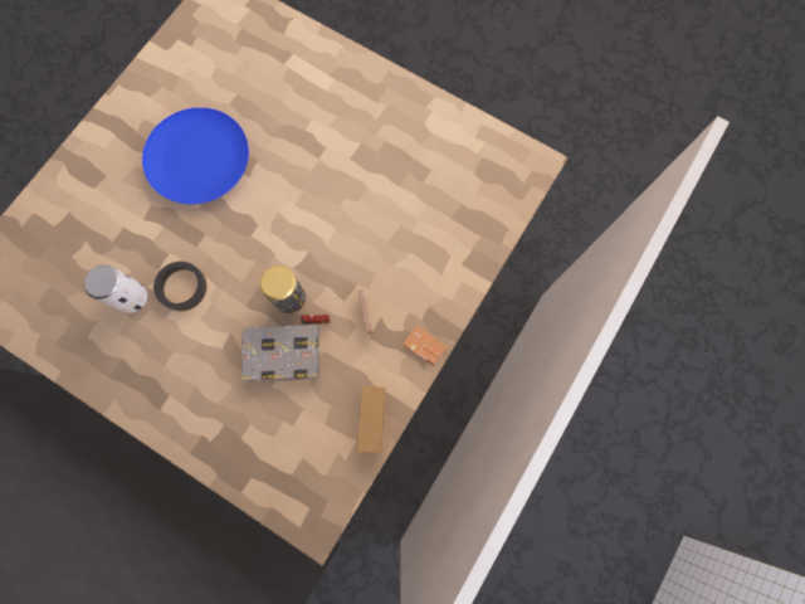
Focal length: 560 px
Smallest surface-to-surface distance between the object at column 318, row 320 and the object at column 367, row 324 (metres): 0.067
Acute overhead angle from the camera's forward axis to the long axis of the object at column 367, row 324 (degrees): 14
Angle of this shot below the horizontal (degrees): 76
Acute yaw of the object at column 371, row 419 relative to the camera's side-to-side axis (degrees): 87
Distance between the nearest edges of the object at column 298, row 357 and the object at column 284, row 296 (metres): 0.031
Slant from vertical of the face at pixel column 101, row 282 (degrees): 90
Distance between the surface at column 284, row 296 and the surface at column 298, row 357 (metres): 0.133
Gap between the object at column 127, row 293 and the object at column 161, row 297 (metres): 0.021
